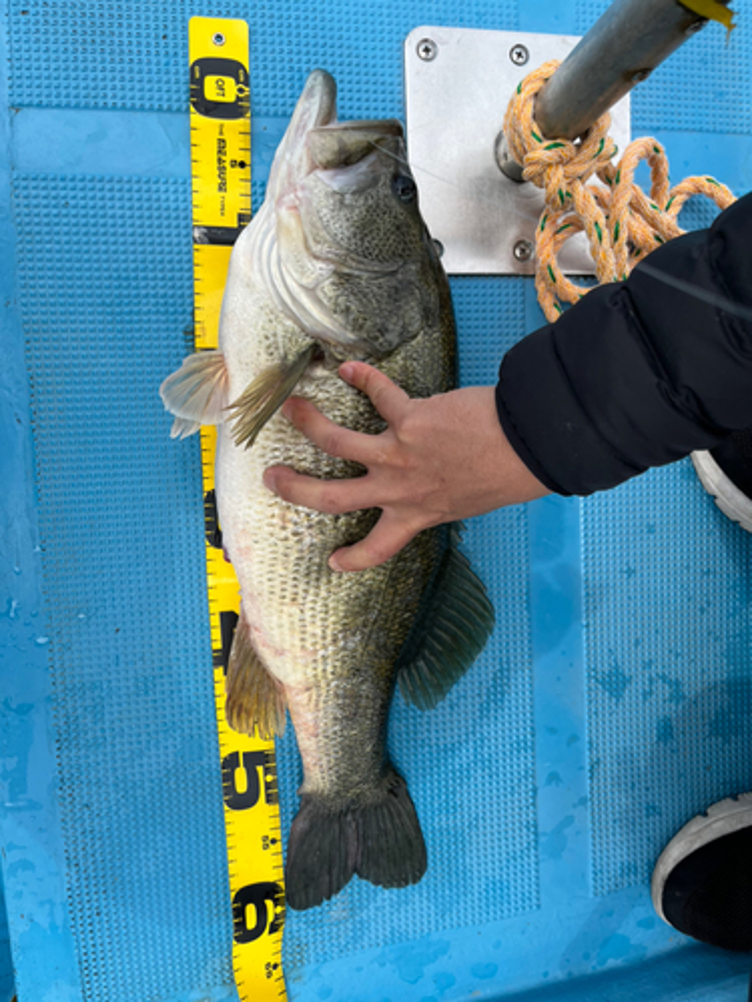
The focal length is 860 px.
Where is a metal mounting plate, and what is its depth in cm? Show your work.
Location: (468, 141)
Opposite edges: (460, 29), (500, 273)
Apparent size = √((500 − 460)² + (273 − 29)²) = 247 px
Physical size ≈ 20.2 cm
Distance from the camera = focal length × physical size ÷ apparent size = 860 × 20.2 ÷ 247 = 70.3 cm
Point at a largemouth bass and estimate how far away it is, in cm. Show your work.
Location: (281, 552)
Opposite edges: (317, 71), (341, 882)
Apparent size = √((341 − 317)² + (882 − 71)²) = 811 px
Physical size ≈ 55.5 cm
Distance from the camera = focal length × physical size ÷ apparent size = 860 × 55.5 ÷ 811 = 58.9 cm
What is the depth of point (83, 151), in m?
0.649
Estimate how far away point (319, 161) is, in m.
0.553
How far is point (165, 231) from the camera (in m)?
0.663
